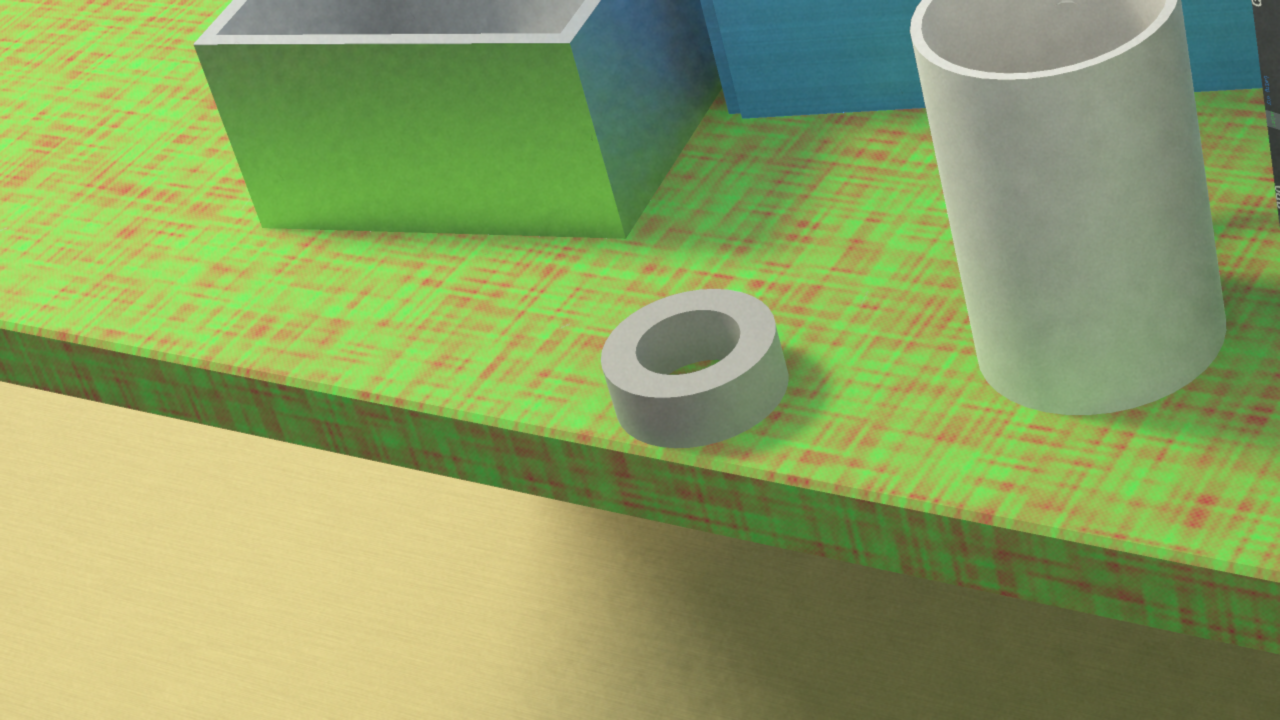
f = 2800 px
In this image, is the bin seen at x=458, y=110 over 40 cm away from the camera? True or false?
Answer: true
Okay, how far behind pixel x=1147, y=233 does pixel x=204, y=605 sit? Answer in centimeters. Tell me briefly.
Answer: 121.9 cm.
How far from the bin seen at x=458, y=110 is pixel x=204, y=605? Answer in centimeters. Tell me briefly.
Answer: Roughly 112.2 cm.
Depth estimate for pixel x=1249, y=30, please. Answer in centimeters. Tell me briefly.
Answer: 89.3 cm.
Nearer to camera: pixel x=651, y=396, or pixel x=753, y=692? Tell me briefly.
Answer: Pixel x=651, y=396 is closer.
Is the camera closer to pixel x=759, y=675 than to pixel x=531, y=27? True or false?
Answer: false
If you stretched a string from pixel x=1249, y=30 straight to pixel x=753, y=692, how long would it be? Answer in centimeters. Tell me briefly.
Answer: I'd say 94.1 cm.
